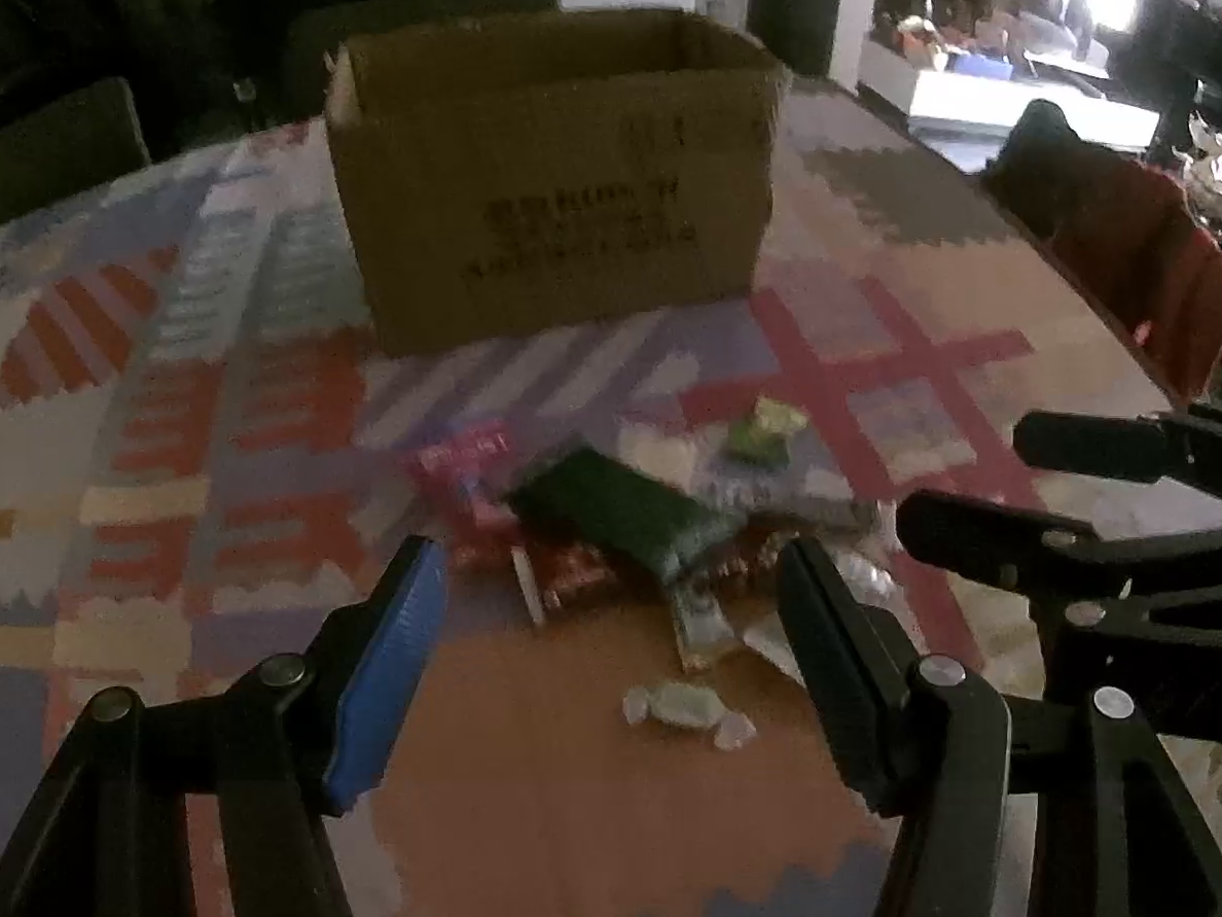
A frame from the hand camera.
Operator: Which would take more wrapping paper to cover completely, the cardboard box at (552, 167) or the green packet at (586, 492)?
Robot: The cardboard box.
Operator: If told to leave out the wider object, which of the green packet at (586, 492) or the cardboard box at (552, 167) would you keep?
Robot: The green packet.
